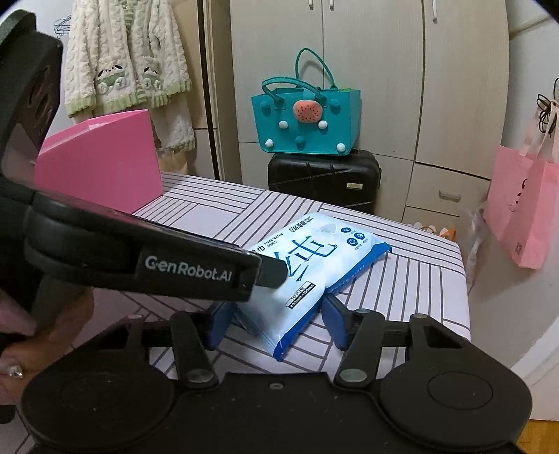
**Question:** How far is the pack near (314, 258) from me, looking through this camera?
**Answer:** 0.171 meters

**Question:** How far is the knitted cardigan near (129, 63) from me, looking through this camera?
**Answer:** 0.718 meters

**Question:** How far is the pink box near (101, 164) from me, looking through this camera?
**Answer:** 0.216 meters

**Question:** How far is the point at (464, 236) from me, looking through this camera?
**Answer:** 0.807 meters

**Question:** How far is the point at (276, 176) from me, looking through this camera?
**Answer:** 0.812 meters

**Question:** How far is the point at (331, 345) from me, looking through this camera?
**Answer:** 0.140 meters

